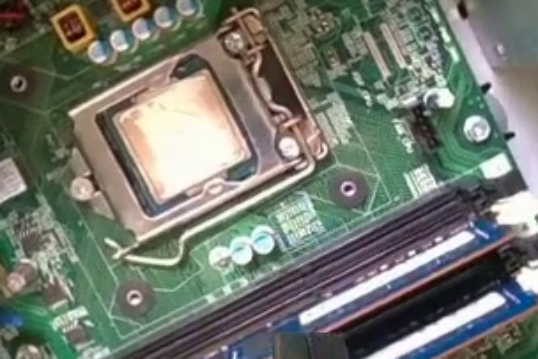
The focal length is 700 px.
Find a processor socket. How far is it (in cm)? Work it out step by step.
Position in the image: (199, 137)
Edges: (81, 199), (295, 82)
Apparent size = √((295 − 81)² + (199 − 82)²) = 244 px
Physical size ≈ 7.4 cm
Distance from the camera = focal length × physical size / apparent size = 700 × 7.4 / 244 = 21.2 cm
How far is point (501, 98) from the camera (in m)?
0.22
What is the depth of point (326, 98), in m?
0.21
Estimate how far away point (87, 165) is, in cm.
21.3
